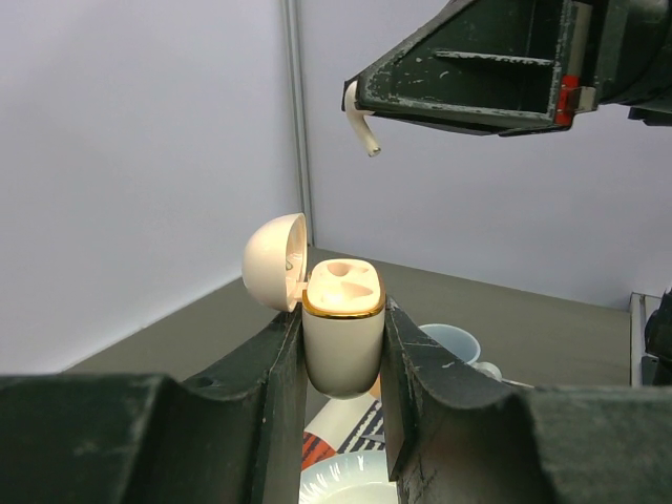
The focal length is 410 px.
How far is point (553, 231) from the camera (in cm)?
76.6
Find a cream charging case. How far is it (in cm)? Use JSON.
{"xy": [341, 296], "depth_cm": 11.8}
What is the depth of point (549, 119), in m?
0.168
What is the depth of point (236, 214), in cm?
89.5
